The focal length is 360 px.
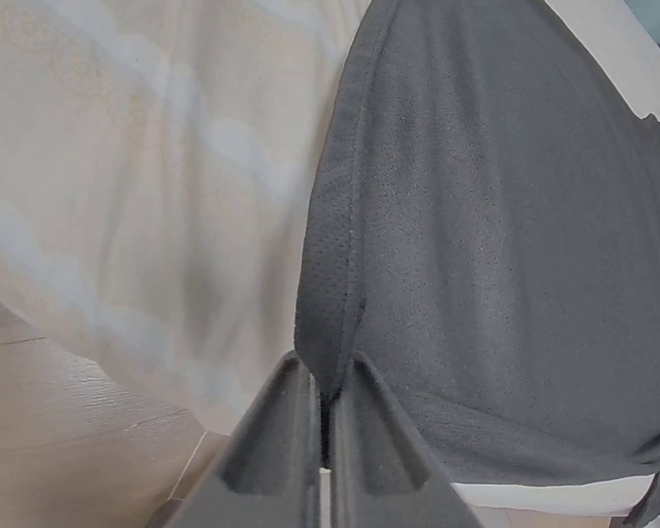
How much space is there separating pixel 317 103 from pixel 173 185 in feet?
0.223

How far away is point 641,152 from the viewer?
0.333 meters

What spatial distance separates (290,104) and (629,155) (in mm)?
382

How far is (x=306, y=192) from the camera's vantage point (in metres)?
0.129

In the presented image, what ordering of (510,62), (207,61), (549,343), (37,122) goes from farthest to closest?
(510,62) > (549,343) > (207,61) > (37,122)

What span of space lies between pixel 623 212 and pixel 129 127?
36.8 cm

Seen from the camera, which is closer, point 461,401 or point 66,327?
point 66,327

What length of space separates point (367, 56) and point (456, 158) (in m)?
0.065

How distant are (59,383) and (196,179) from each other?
18.32 inches

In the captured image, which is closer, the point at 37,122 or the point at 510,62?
the point at 37,122

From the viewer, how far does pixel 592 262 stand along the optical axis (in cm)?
22.0

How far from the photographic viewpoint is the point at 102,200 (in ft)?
0.321

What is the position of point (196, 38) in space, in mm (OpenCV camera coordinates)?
(-52, -84, 113)

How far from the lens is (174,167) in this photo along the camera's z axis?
108mm

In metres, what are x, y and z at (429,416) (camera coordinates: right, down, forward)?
(0.038, 0.060, 0.136)

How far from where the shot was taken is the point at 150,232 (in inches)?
4.11

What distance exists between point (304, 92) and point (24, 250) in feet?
0.386

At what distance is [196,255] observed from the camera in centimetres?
11.0

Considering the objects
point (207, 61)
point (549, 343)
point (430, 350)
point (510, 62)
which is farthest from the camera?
point (510, 62)

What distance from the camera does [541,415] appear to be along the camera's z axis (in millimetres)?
167

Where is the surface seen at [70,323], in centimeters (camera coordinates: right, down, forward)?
(-8.3, 2.4, 10.4)

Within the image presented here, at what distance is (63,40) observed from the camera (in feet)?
0.294
